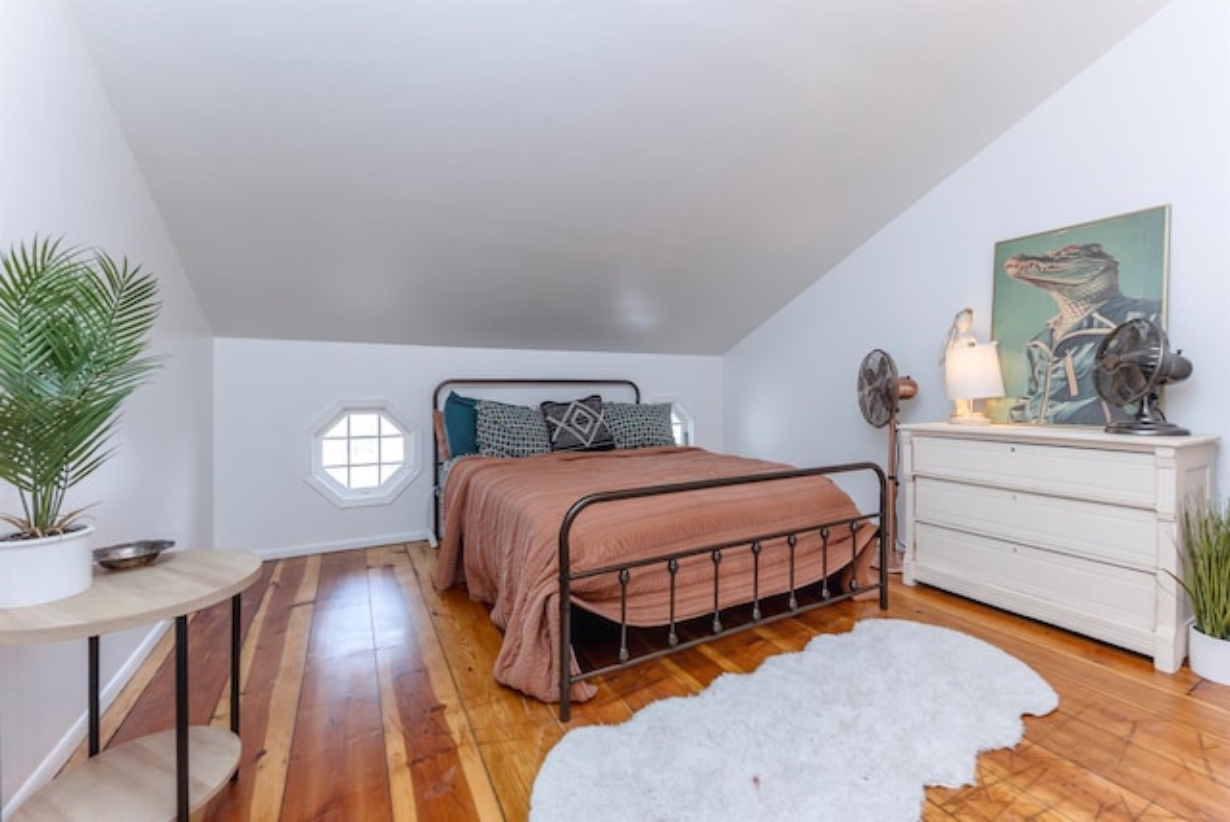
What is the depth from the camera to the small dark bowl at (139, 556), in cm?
132.5
